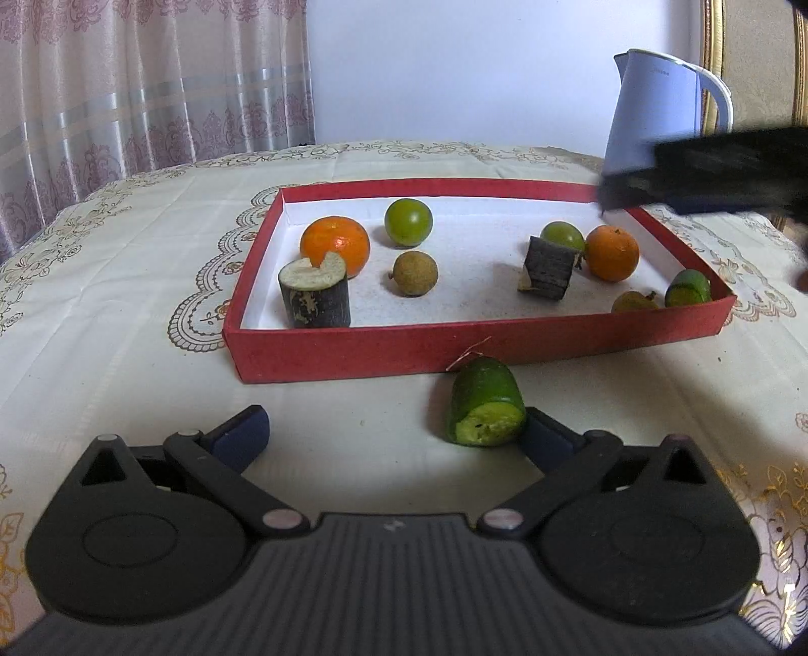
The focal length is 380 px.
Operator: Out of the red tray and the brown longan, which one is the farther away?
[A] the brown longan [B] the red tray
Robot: [A]
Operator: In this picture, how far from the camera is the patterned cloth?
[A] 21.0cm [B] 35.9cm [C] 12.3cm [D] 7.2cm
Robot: [A]
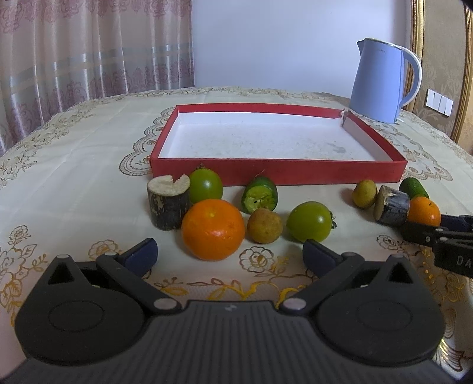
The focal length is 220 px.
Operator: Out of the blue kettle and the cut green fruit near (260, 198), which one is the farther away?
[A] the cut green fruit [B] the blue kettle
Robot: [B]
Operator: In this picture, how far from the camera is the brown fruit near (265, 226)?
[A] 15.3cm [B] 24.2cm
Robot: [A]
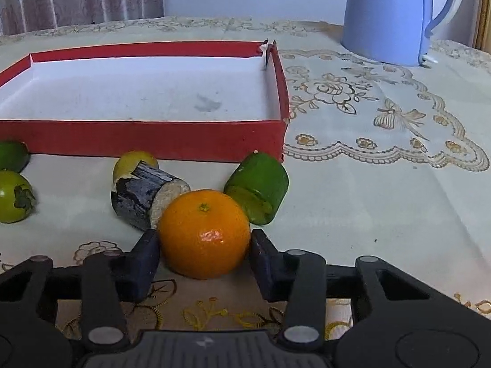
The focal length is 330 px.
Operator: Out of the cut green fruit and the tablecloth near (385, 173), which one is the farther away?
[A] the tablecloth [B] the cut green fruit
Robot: [A]
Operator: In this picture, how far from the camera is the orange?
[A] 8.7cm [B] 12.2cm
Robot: [B]
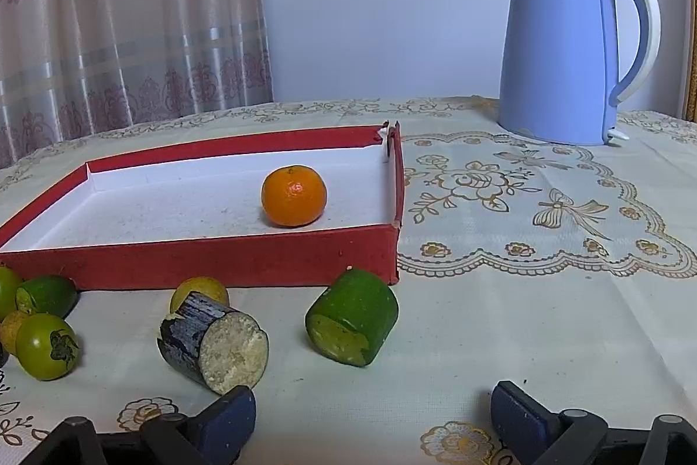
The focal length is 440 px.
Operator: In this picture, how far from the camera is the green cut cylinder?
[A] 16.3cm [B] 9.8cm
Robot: [A]
